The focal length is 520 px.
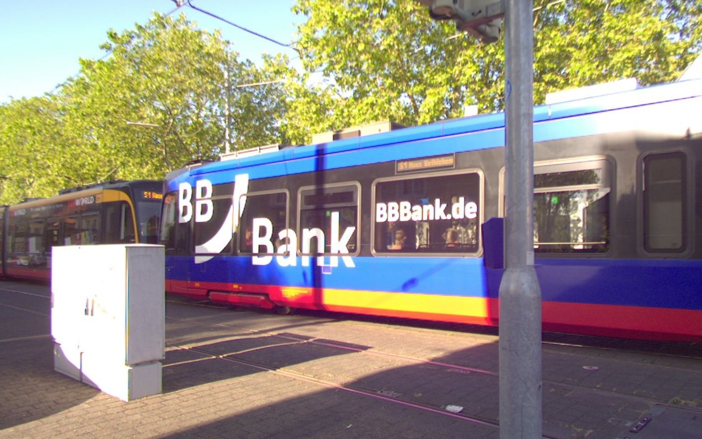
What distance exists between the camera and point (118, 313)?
15.6 ft

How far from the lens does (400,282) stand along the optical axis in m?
8.22

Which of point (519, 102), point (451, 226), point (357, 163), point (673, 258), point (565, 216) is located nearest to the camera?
point (519, 102)

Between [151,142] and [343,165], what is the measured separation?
31.4 metres

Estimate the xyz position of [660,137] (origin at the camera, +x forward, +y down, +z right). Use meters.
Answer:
(5.97, -0.94, 3.67)

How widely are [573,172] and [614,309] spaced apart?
2.12 metres

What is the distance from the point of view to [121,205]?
1533 cm

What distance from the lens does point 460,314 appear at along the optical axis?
7.56 meters

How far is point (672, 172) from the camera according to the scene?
5.83m

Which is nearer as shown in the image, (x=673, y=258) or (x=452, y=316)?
(x=673, y=258)

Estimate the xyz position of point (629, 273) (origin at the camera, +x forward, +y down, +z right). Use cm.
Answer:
(610, 63, 339)

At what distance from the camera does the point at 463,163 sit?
752 cm

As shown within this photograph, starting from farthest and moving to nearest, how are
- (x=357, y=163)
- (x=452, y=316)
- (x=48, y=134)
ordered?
1. (x=48, y=134)
2. (x=357, y=163)
3. (x=452, y=316)

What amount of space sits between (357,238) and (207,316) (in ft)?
13.0

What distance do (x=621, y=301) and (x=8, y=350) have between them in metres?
8.20

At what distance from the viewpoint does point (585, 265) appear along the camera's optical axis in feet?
21.1

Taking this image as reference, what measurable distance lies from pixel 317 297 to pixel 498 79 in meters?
7.88

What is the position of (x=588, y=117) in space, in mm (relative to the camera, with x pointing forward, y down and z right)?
(6563, -1278, 3062)

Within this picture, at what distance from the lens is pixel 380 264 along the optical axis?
8516 millimetres

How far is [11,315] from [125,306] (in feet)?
29.7

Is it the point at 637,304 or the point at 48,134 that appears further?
the point at 48,134

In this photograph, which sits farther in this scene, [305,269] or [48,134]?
[48,134]

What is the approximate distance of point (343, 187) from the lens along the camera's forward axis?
30.2 feet
